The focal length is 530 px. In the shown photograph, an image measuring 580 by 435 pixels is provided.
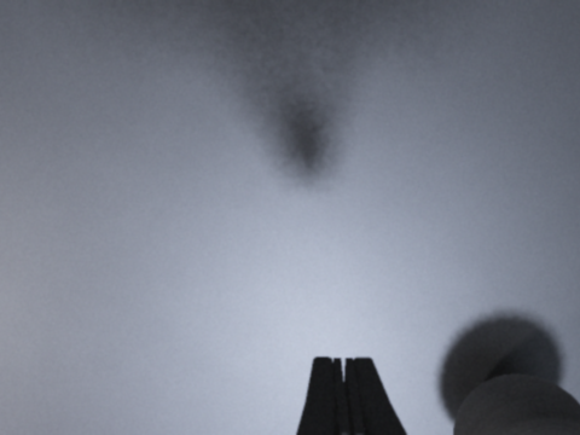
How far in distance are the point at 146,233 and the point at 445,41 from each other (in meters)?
0.14

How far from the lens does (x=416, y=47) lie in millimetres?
205

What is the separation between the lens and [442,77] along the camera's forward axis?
207 mm

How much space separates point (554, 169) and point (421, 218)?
5.9 cm

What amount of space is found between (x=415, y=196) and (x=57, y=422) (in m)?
0.19

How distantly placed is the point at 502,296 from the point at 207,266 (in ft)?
0.43

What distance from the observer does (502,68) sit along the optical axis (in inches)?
8.13

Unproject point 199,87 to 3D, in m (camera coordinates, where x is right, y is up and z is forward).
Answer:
(-0.035, 0.051, 0.208)

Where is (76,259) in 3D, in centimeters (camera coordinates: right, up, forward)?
(-9.0, -1.8, 22.5)

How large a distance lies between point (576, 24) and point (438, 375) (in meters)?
0.16

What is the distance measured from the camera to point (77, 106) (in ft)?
0.69

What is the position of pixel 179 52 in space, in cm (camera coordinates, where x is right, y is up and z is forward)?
(-4.3, 6.4, 20.5)

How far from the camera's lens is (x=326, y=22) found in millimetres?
202

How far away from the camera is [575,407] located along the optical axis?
20.2 cm

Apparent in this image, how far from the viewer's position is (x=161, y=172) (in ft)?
0.71

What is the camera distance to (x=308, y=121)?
21.2 cm

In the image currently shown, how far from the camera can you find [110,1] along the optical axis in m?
0.20
